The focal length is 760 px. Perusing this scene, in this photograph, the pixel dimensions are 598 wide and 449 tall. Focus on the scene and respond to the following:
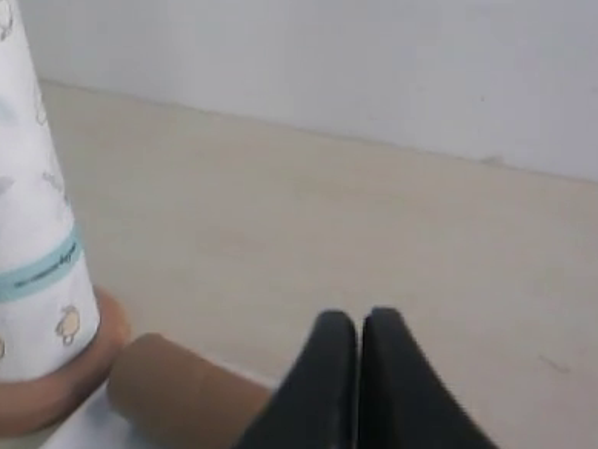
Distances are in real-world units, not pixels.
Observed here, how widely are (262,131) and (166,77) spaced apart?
138 mm

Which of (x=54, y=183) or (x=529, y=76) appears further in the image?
(x=529, y=76)

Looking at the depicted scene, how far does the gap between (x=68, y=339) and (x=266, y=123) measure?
0.381 metres

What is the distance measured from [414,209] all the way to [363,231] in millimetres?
53

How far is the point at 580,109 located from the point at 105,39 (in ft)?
1.769

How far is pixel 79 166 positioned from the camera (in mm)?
788

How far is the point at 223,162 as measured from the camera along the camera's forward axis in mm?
768

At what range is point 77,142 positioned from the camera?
2.738 feet

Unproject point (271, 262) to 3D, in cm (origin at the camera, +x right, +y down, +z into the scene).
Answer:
(-2.2, 3.0, 62.0)

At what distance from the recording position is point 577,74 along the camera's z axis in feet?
2.026

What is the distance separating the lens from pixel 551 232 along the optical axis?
0.613m

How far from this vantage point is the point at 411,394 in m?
0.091

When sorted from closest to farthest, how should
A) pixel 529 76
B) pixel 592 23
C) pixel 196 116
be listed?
pixel 592 23 → pixel 529 76 → pixel 196 116

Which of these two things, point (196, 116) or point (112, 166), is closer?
point (112, 166)

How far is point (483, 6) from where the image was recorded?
627 mm

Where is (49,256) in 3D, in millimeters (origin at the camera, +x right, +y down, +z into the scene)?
(-149, 18, 479)

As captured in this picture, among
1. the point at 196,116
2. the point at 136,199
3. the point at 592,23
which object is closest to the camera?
the point at 592,23

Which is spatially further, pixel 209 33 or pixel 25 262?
pixel 209 33

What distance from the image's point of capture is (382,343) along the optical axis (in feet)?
0.342

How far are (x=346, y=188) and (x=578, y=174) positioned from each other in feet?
0.696

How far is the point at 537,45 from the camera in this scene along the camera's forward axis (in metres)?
0.621

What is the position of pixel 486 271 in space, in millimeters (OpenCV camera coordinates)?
(145, 37, 582)

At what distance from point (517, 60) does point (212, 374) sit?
37.9cm
